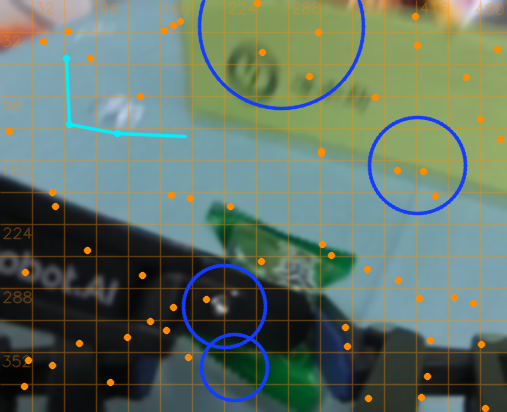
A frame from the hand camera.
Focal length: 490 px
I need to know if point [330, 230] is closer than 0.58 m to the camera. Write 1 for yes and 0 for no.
1
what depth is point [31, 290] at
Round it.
0.06 m
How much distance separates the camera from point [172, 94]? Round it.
0.37 m
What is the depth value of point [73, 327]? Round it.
0.07 m
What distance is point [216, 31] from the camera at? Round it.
0.28 m
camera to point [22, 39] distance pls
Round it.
0.75 m
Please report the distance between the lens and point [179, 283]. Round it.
0.08 m
